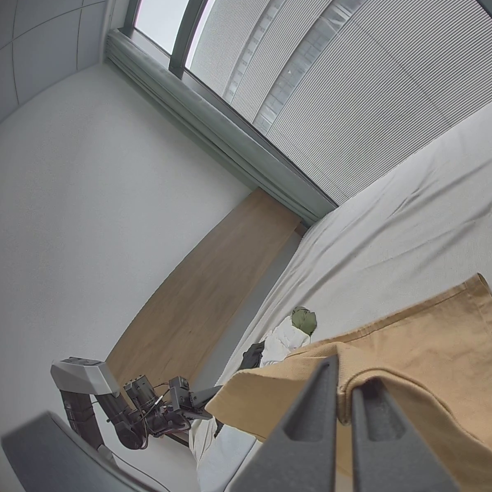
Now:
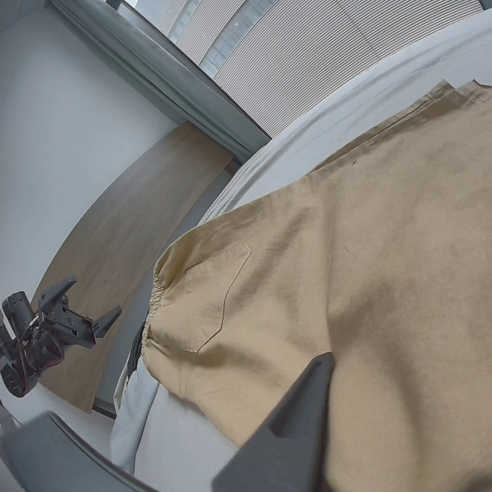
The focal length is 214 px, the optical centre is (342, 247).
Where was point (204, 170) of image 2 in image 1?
[277, 233]
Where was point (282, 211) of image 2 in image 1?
[367, 351]
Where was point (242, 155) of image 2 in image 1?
[309, 218]
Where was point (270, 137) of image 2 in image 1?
[334, 203]
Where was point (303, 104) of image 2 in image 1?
[364, 175]
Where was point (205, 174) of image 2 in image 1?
[278, 237]
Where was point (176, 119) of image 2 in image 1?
[249, 185]
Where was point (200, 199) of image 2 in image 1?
[273, 260]
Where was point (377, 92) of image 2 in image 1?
[437, 228]
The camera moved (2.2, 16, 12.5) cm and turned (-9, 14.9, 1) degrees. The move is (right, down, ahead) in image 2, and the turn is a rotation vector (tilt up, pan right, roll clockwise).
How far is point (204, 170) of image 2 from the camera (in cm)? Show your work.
Match in image 1: (277, 233)
Lens distortion: too large to triangulate
Depth ≈ 103.8 cm
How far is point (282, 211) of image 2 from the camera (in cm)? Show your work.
Match in image 1: (367, 351)
Lens distortion: too large to triangulate
Depth ≈ 23.5 cm
